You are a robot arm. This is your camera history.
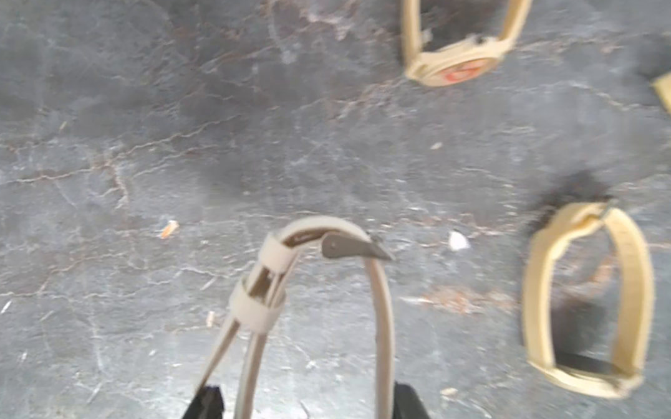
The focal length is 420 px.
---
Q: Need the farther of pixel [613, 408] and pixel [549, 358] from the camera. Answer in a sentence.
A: Given pixel [613, 408] and pixel [549, 358], the farther one from the lens is pixel [613, 408].
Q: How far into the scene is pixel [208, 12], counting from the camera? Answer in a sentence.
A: Looking through the camera, pixel [208, 12] is about 166 millimetres away.
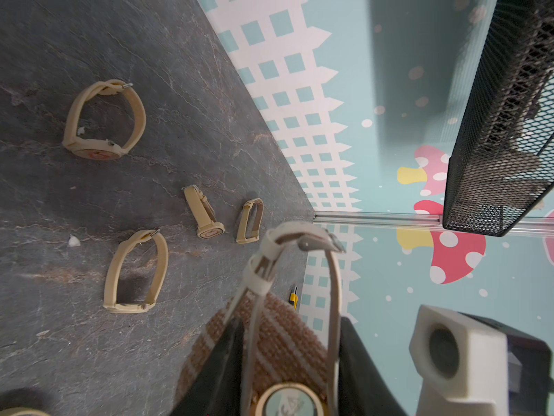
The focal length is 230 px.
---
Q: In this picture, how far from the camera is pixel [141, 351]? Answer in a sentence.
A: Seen from the camera, pixel [141, 351] lies at a depth of 259 millimetres.
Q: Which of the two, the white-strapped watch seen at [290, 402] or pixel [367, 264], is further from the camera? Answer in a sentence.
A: Of the white-strapped watch seen at [290, 402] and pixel [367, 264], the one farther from the camera is pixel [367, 264].
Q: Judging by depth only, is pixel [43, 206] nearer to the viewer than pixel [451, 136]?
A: Yes.
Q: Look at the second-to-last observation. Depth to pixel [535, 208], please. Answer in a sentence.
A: Relative to the camera, pixel [535, 208] sits at a depth of 202 millimetres.
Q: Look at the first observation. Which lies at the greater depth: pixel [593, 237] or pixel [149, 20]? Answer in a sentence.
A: Between pixel [593, 237] and pixel [149, 20], the object deeper in the scene is pixel [593, 237].
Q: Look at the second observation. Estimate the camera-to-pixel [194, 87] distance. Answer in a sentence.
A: Pixel [194, 87] has a depth from the camera of 310 millimetres.
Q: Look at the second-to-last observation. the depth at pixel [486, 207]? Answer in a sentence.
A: Looking through the camera, pixel [486, 207] is about 197 millimetres away.
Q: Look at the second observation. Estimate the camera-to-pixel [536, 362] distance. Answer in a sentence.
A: Pixel [536, 362] has a depth from the camera of 89 millimetres.
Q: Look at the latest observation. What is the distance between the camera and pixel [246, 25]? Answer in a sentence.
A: Pixel [246, 25] has a depth from the camera of 358 millimetres.
